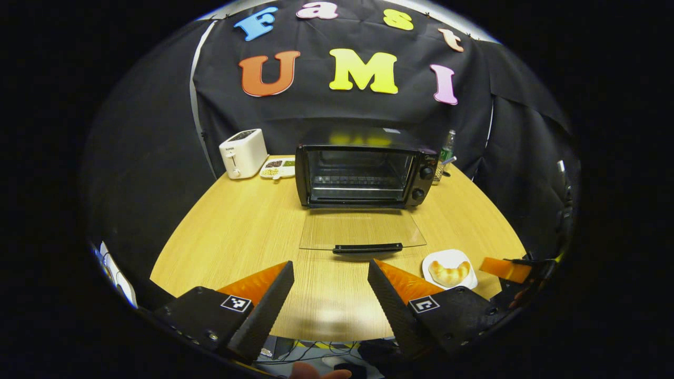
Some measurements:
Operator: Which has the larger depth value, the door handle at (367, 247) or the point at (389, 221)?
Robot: The point at (389, 221).
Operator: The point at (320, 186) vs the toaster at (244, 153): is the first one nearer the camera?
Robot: Yes.
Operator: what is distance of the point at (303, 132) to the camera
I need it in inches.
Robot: Approximately 28 inches.
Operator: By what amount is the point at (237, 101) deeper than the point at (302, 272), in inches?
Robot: Approximately 12 inches.
